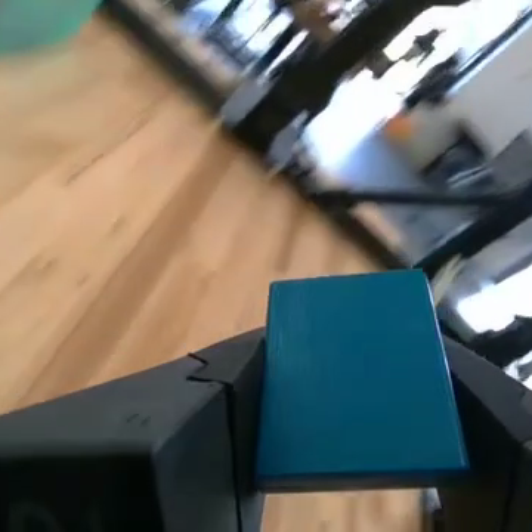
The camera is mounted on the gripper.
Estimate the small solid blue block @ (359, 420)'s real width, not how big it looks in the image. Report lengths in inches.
1.3
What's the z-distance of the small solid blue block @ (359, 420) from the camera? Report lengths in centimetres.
8.0
